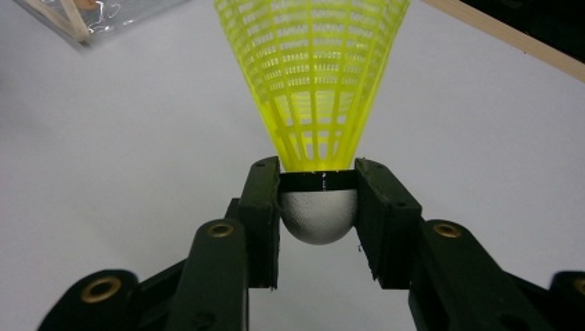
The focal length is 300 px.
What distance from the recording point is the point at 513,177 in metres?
0.257

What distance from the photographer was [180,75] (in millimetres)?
263

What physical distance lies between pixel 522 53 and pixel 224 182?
374 millimetres

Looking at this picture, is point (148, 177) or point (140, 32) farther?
point (140, 32)

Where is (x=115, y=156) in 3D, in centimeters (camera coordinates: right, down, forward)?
(-12.8, -0.7, 21.6)

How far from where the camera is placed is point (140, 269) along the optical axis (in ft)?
0.593

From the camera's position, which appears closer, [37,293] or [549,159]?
[37,293]

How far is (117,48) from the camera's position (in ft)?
0.883

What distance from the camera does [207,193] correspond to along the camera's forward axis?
21.1 centimetres

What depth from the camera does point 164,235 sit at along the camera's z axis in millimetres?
193

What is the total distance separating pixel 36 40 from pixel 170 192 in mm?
196

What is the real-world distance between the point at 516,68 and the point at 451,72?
0.085m

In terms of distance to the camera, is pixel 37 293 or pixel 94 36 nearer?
pixel 37 293

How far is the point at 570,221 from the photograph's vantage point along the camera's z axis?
0.794ft

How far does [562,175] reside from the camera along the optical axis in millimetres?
265

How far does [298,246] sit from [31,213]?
172mm

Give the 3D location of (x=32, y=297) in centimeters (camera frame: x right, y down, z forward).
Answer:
(-14.4, 7.3, 16.6)

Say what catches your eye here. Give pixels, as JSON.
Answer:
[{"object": "yellow shuttlecock", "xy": [315, 88]}]
